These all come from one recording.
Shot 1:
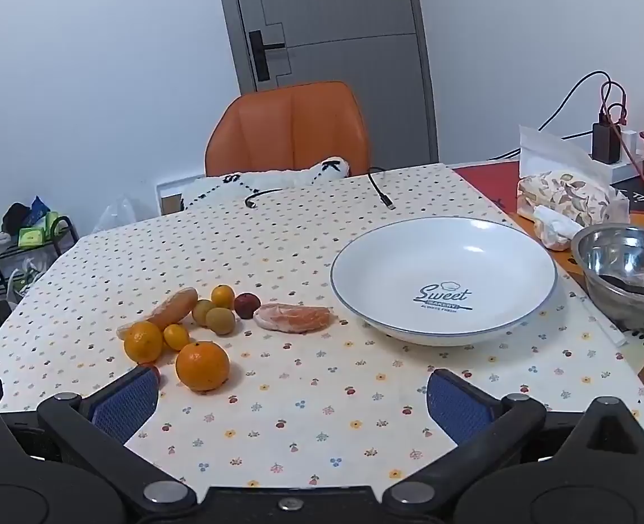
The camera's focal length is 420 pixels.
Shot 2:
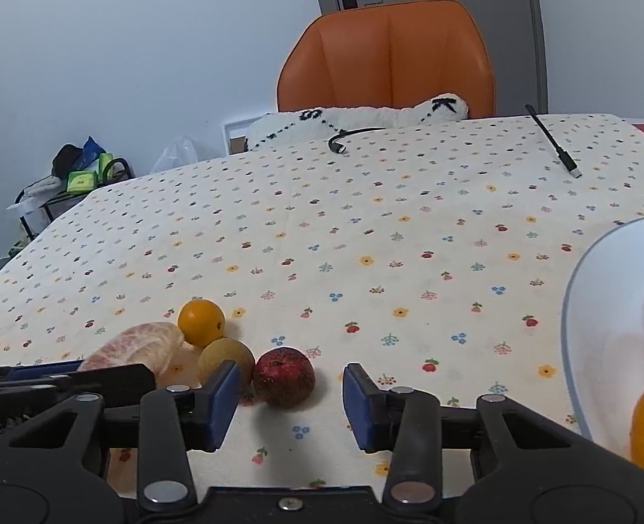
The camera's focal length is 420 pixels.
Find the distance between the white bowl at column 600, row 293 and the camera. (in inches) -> 6 inches
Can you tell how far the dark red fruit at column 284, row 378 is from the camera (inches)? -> 7 inches
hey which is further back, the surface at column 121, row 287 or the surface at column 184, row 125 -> the surface at column 184, row 125
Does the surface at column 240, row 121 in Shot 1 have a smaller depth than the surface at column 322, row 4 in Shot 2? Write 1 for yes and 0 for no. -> 1
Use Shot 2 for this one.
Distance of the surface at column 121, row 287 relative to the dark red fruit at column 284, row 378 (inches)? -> 7 inches
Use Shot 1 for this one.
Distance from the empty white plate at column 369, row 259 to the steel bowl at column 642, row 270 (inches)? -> 11 inches
